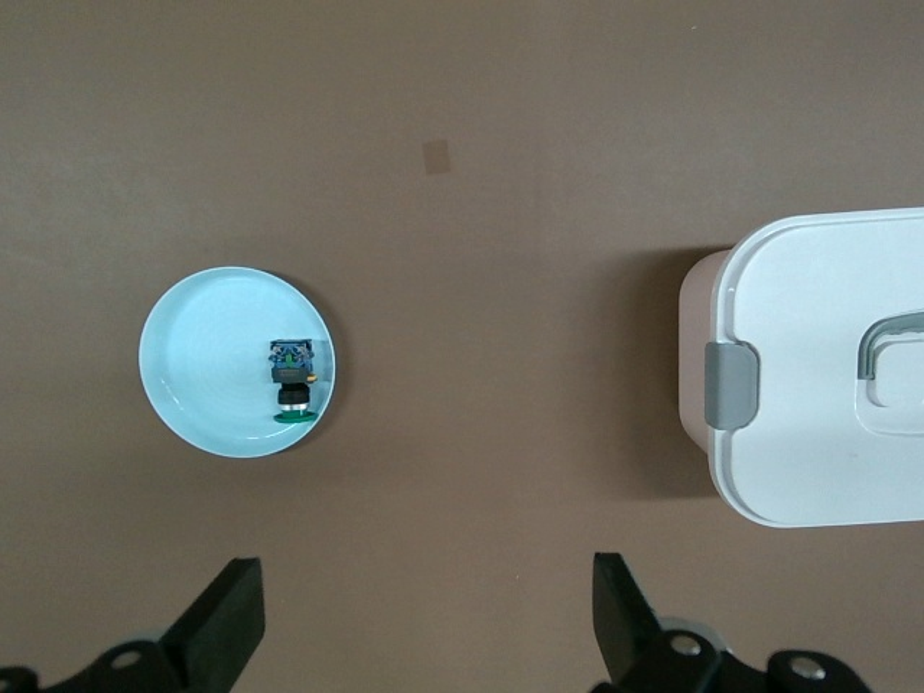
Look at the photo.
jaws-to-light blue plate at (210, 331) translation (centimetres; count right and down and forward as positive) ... [-23.7, -5.0, +37.8]
